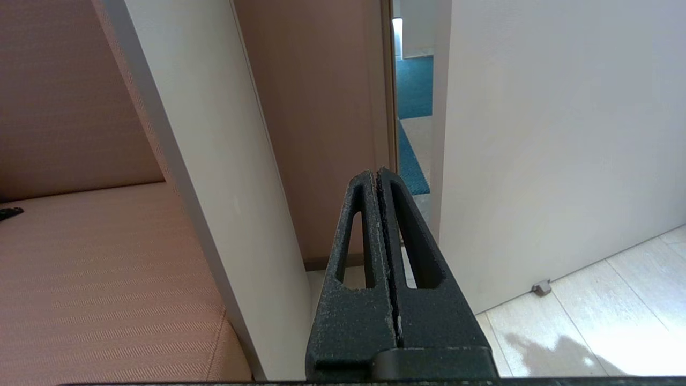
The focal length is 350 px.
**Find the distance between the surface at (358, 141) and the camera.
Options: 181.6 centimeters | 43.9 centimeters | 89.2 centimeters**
89.2 centimeters

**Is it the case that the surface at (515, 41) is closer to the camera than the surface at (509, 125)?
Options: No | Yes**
Yes

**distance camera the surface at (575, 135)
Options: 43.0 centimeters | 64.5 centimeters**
64.5 centimeters

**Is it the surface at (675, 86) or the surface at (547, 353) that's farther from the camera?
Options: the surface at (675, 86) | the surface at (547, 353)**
the surface at (547, 353)

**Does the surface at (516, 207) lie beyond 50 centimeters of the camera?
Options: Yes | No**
Yes

